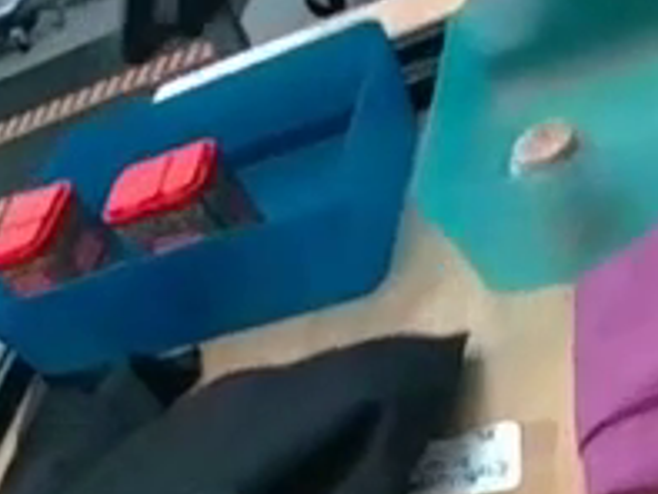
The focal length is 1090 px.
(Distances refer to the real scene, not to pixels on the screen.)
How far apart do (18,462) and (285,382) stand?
17.0 centimetres

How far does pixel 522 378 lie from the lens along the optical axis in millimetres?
469

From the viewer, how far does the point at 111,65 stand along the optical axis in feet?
12.481

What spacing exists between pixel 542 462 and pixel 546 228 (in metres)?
0.113

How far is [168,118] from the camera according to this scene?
28.87 inches

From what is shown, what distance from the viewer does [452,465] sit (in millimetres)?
447

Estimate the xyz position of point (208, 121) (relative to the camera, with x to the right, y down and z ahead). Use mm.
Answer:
(-78, -80, 728)

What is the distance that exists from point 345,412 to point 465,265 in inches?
5.84

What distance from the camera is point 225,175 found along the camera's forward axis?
0.606 m

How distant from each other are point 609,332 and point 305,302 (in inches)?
7.81

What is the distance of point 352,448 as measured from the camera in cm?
43.0

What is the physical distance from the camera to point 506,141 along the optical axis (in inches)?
23.70

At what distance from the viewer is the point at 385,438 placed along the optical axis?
1.372ft

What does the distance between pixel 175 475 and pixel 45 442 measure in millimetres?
123

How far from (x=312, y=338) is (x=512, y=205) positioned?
0.140 meters

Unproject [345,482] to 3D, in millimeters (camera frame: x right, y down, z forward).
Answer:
(7, 93, 420)

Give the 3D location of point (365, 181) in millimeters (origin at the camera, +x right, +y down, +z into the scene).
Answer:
(20, -33, 574)

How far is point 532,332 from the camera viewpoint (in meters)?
0.488
